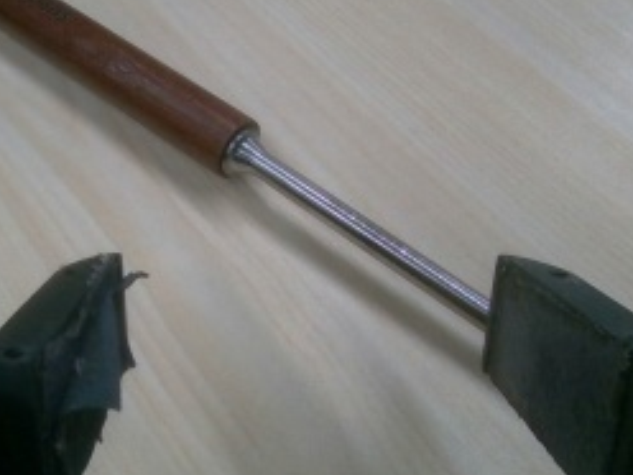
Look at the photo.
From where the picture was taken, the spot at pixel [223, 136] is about 14 cm away.
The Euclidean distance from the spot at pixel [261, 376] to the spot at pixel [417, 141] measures 8 cm.
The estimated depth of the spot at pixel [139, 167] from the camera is 16 cm.
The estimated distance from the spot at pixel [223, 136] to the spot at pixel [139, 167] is 3 cm.
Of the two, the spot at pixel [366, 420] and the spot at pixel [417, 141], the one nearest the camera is the spot at pixel [366, 420].
